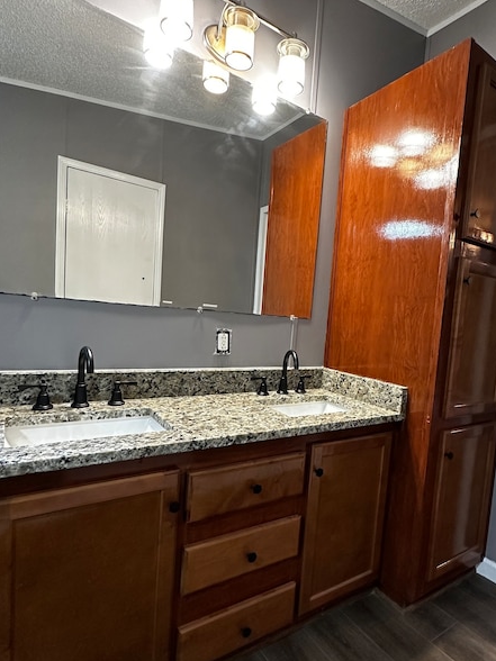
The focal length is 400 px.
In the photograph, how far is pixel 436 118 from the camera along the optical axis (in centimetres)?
158

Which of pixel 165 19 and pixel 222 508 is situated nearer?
pixel 222 508

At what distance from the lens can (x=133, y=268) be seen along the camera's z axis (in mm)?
1643

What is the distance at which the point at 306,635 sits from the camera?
4.99ft

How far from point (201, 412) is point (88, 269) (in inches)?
26.8

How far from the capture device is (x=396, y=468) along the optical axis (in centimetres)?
169

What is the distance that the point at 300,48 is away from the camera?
5.88 ft

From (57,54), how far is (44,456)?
138cm

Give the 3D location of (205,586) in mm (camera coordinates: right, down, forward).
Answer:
(-134, 834, 1267)

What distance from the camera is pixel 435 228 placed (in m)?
1.55

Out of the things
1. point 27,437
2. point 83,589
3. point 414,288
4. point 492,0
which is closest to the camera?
point 83,589

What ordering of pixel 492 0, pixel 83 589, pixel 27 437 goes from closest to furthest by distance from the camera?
pixel 83 589, pixel 27 437, pixel 492 0

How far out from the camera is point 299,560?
1.48 m

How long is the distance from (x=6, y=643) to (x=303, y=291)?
65.9 inches

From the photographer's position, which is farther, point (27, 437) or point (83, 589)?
point (27, 437)

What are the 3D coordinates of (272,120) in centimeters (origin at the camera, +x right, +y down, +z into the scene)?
(13, -97, 191)

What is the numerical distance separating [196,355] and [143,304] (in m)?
0.32

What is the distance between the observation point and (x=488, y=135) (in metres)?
1.57

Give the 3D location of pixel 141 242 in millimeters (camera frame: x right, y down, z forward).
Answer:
(-411, -343, 1649)

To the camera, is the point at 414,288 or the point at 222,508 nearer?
the point at 222,508

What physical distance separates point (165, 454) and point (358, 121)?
70.9 inches

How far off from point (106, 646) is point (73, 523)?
409 mm

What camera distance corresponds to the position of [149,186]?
1.67 m
